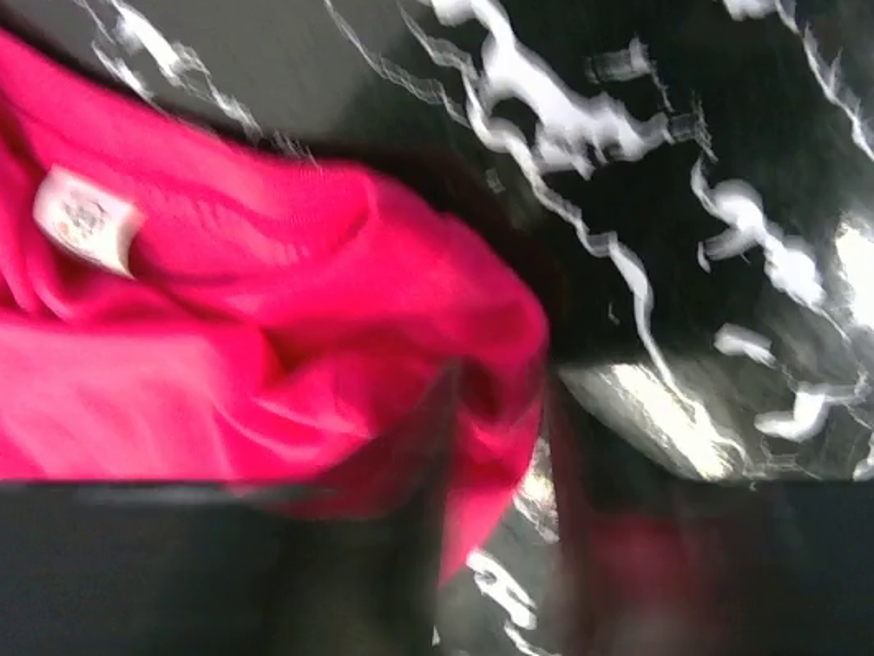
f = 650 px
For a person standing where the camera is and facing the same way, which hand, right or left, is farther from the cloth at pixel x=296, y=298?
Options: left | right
right
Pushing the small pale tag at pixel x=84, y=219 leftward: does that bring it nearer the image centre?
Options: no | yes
no
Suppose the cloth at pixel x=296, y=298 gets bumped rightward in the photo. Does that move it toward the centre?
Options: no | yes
yes
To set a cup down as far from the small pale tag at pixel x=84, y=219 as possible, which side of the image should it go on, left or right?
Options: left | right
right
